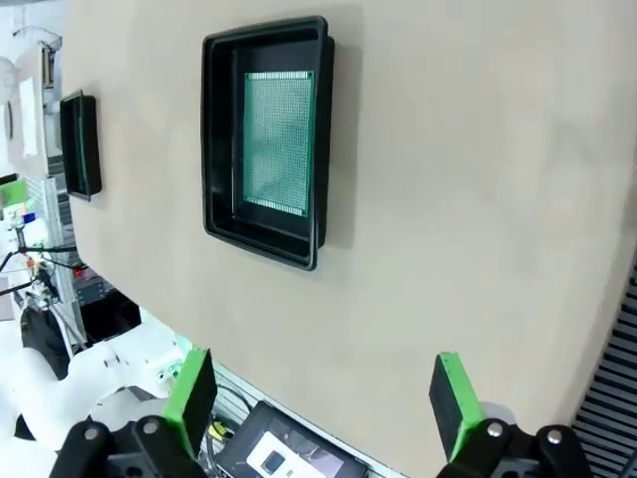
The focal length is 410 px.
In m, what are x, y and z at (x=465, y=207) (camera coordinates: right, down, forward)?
(0.095, -0.021, 0.251)

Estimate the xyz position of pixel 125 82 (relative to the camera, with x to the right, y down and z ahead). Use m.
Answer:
(-0.269, -0.220, 0.498)

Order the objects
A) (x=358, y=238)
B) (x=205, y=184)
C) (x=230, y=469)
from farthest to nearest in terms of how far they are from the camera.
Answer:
(x=230, y=469), (x=205, y=184), (x=358, y=238)

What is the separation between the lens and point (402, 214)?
0.930 ft

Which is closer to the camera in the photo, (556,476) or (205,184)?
(556,476)

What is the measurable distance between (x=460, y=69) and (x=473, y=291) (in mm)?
146

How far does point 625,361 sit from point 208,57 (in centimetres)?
39.3

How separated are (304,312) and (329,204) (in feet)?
0.36

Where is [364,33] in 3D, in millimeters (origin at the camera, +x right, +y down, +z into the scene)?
(33, -147, 264)

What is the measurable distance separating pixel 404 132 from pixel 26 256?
2146mm

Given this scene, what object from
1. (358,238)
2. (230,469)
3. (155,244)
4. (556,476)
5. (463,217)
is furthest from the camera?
(230,469)

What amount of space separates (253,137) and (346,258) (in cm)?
14.0

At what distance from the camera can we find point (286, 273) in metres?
0.38

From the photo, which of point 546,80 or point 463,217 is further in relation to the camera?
point 463,217

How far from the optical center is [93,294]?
1.75 meters

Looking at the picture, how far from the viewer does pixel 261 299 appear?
0.41 m

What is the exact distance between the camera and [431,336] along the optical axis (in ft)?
0.95

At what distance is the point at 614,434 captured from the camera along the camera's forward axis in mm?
186

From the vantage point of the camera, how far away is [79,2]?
1.887ft

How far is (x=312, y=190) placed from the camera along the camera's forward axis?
0.29 m

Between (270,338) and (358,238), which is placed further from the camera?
(270,338)

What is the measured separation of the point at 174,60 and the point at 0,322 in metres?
3.00

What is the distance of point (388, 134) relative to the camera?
0.900 feet
